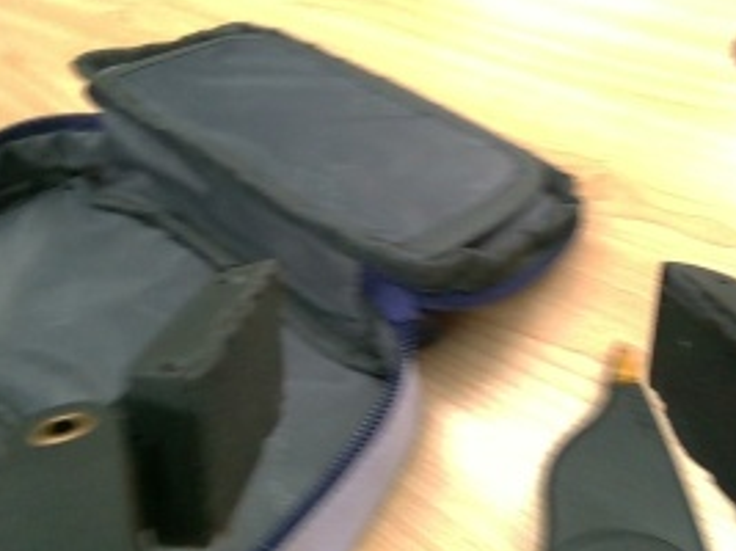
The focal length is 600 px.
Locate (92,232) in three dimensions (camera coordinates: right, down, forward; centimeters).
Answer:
(-11.3, -1.8, 25.8)

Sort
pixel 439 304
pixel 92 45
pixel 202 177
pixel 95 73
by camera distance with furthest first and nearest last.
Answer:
pixel 92 45 → pixel 95 73 → pixel 202 177 → pixel 439 304

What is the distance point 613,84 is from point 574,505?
0.18 m

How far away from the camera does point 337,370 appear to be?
0.20 meters

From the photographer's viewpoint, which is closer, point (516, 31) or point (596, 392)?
point (596, 392)

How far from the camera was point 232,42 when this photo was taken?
0.889ft

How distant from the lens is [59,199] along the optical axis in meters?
0.27

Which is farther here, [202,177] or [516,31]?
[516,31]

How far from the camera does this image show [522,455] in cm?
17.7

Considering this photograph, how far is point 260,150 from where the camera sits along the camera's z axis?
8.05 inches

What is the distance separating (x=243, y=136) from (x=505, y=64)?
0.13m

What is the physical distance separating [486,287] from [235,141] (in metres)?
0.10

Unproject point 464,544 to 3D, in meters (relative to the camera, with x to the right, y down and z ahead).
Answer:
(0.027, 0.076, 0.168)

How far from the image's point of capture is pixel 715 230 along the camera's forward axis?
0.663 ft

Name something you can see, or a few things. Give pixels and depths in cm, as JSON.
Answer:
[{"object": "open pouch", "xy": [108, 293], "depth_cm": 23.8}]

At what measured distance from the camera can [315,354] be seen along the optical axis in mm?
204

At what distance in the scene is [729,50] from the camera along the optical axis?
246mm

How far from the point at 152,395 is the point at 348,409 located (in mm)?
128
